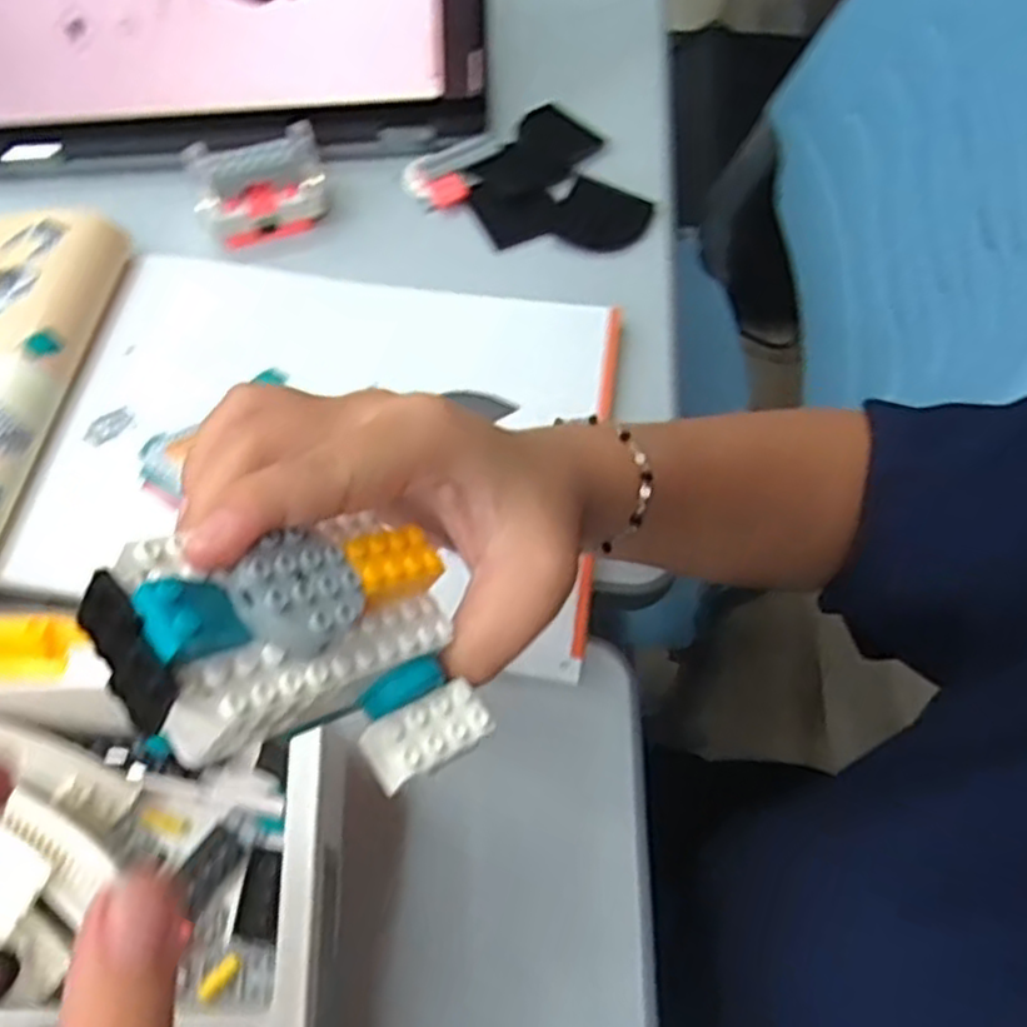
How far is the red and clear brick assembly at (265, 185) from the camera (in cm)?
47.1
